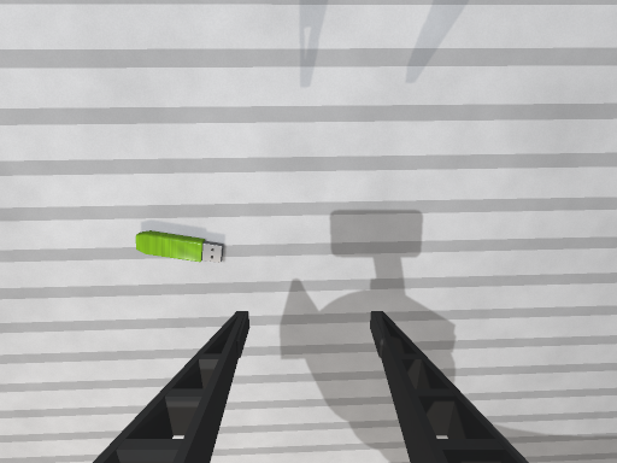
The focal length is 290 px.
the spot at pixel 533,85 alignment move from the gripper's centerline: 5.0 in to the right; 3.5 in up
jaw tip to the plug at 178,246 distance: 4.4 in
the spot at pixel 152,216 lateral position vs fingertips: 3.9 in to the left
the spot at pixel 133,144 lateral position vs fingertips: 4.0 in to the left
estimated depth of the spot at pixel 133,144: 6.6 in
